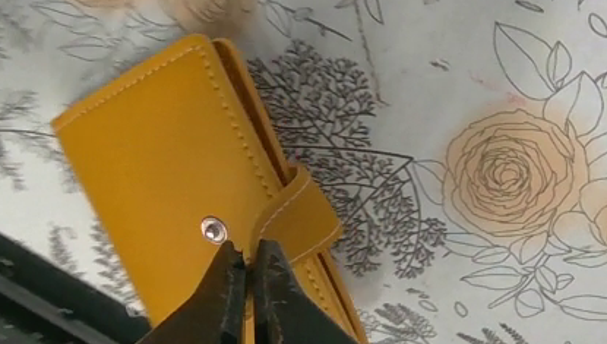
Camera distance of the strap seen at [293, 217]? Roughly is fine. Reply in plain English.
In camera coordinates, the strap seen at [293, 217] has a depth of 7 in.
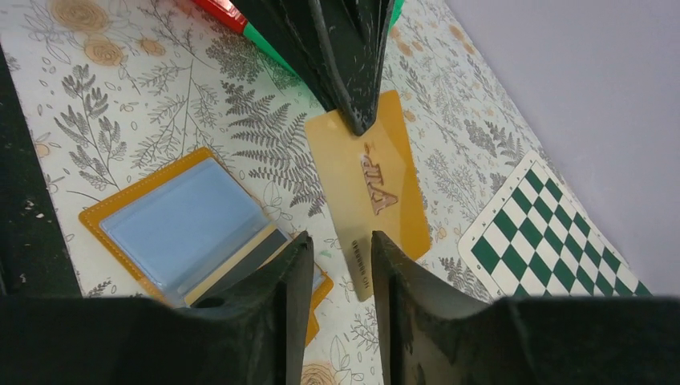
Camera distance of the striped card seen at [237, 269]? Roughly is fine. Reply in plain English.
In camera coordinates, the striped card seen at [237, 269] has a depth of 10 in.
